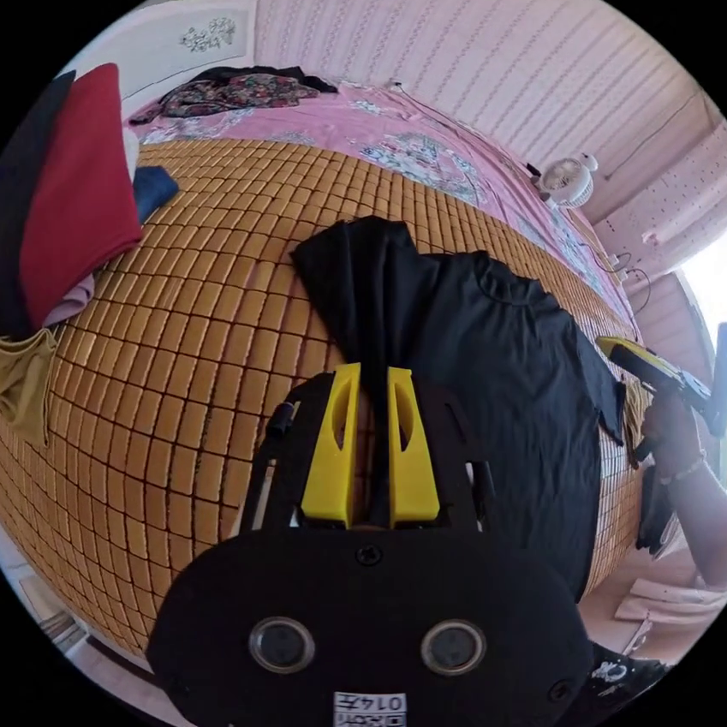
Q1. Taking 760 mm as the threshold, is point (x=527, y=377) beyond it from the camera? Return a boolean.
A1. false

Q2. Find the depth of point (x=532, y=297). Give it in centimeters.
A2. approx. 36.4 cm

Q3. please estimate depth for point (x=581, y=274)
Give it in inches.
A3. approx. 21.5 in

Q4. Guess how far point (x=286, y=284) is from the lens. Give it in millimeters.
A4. approx. 254 mm

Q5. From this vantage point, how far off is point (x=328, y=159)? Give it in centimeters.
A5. approx. 36.1 cm

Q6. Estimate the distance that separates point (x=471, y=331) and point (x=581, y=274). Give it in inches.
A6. approx. 26.0 in

